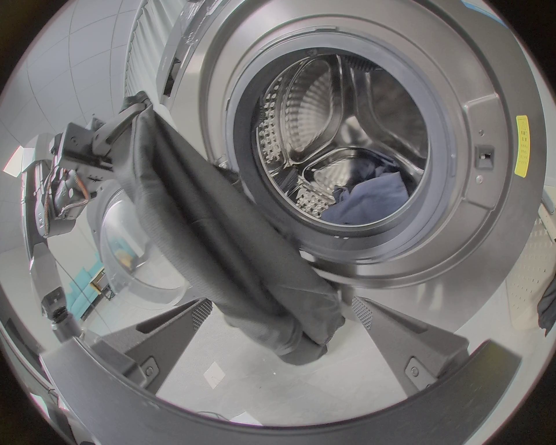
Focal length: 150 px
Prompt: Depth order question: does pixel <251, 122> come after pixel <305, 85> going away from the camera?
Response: nope

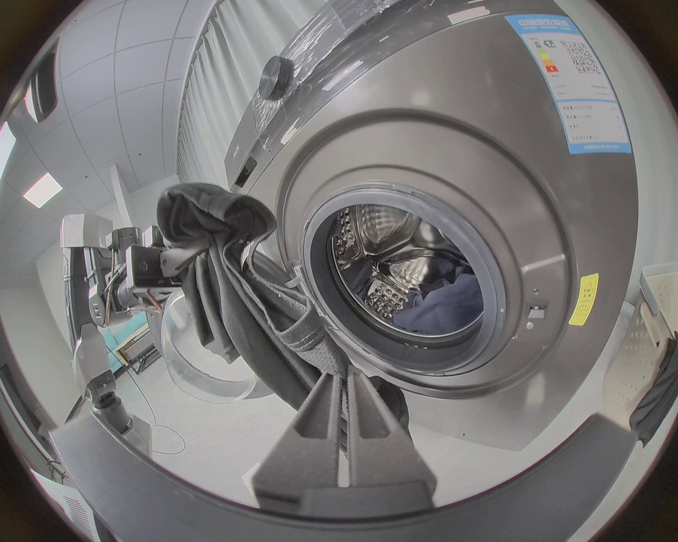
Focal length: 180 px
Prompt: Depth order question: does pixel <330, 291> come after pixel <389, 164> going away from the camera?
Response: yep

